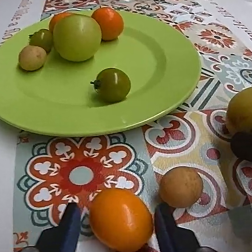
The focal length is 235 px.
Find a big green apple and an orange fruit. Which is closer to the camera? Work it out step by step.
Big green apple: at (77, 38), depth: about 19.5 cm
Orange fruit: at (122, 221), depth: about 11.1 cm
Comparison: 11.1 < 19.5
Answer: orange fruit
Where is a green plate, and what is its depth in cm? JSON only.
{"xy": [158, 70], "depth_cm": 21.3}
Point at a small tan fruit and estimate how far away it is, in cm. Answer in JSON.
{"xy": [32, 57], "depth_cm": 20.3}
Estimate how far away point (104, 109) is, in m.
0.17
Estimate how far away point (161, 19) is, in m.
0.31
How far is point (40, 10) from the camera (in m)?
0.34
